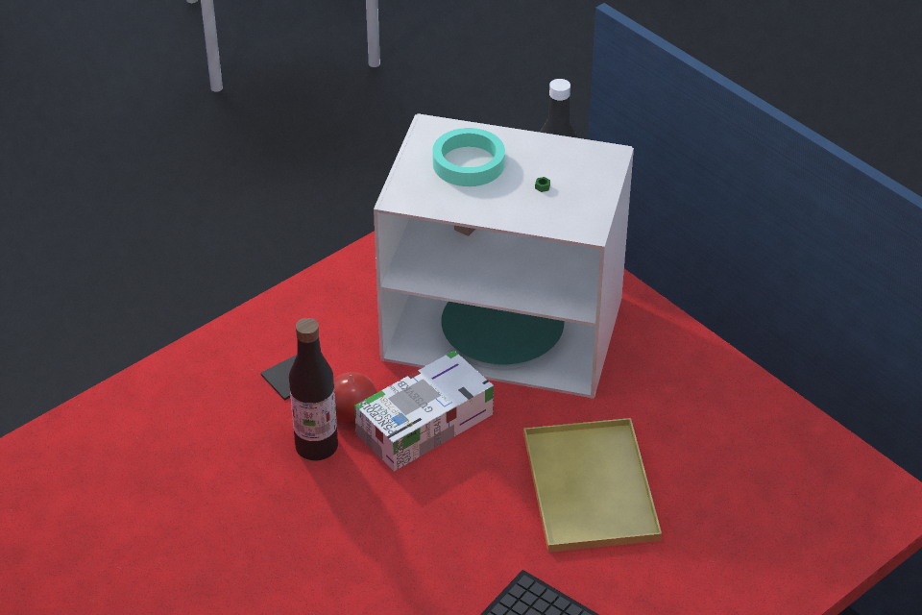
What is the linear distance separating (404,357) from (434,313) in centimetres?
10.3

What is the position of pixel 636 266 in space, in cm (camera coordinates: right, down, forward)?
(31.0, -7.2, 326.8)

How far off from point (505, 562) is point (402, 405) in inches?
10.82

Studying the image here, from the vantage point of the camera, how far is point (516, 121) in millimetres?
4252

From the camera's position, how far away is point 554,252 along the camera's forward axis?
8.719ft

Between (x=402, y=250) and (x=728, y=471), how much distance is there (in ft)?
1.83

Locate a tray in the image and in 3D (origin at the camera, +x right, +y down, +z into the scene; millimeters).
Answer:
[591, 485], at (178, 244, 2526)

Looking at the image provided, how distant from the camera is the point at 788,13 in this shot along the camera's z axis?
4.57 m

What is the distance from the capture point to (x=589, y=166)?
257.4 cm

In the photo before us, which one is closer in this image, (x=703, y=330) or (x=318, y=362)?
(x=318, y=362)

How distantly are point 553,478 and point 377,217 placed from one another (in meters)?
0.43

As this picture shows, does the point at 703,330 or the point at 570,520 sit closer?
the point at 570,520

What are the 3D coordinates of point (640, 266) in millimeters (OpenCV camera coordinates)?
(316, -72, 3259)

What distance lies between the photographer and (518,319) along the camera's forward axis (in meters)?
2.76

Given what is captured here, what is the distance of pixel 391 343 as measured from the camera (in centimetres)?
272.5

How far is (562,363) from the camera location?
2694 mm

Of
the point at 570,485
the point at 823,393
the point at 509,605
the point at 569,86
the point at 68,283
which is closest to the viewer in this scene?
the point at 509,605

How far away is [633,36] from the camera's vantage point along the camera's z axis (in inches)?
117.10
